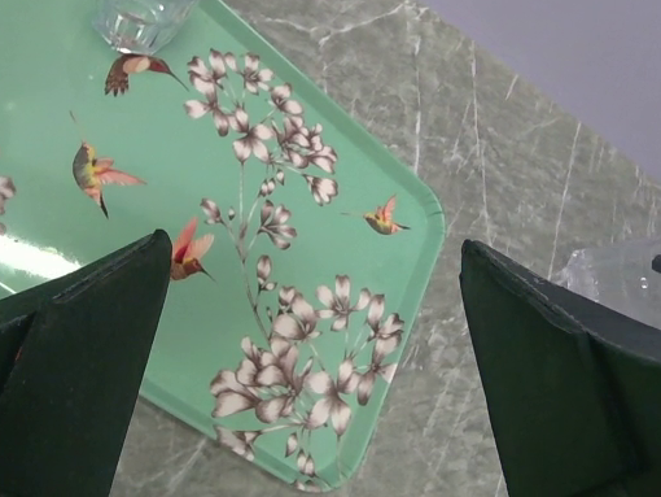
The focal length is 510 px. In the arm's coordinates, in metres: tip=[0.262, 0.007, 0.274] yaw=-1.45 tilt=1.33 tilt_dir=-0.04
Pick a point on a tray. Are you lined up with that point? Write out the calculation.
Tray: pixel (276, 353)
Where the gripper would land if lowered straight down: (122, 335)
Gap right in the image ~ 0.120 m
Gap up in the image ~ -0.005 m
Image right, in the arm's axes = (cos(yaw), sin(yaw)) = (cos(-1.45), sin(-1.45)) = (0.121, -0.993)
Image up, in the arm's axes = (-sin(yaw), cos(yaw)) = (0.993, 0.121)
Move = gap right * image right + gap up * image up = 0.120 * (0.121, -0.993) + (-0.005) * (0.993, 0.121) = (0.010, -0.120) m
Target = tip + move = (0.262, 0.007) + (0.010, -0.120) = (0.272, -0.113) m
Length of the move = sqrt(0.010**2 + (-0.120)**2) = 0.120 m
Lined up (within 0.02 m)? 0.120 >= 0.02, so no
